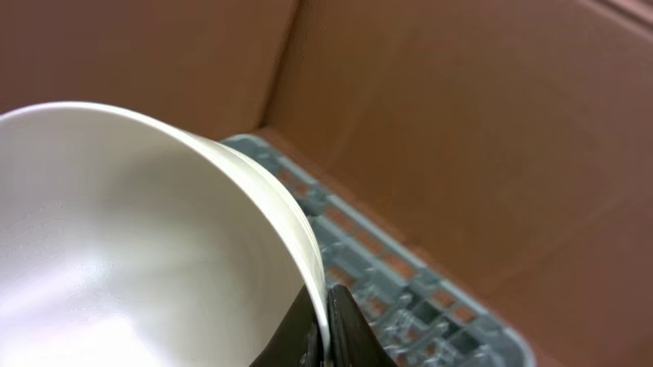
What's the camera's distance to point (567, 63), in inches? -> ~16.1 inches
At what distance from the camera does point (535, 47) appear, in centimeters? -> ~42.3 centimeters
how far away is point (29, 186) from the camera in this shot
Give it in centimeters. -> ~9.8 centimeters
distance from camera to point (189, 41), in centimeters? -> ~43.5 centimeters
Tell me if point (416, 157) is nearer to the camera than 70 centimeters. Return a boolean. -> true
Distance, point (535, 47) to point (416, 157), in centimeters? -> ~22.7 centimeters
